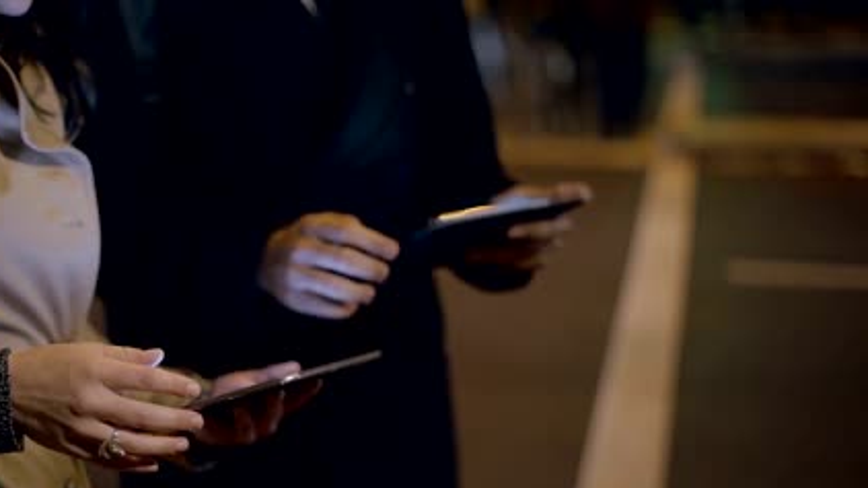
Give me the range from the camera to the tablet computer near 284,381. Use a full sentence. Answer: The image puts the tablet computer near 284,381 at a depth of 1.64 m.
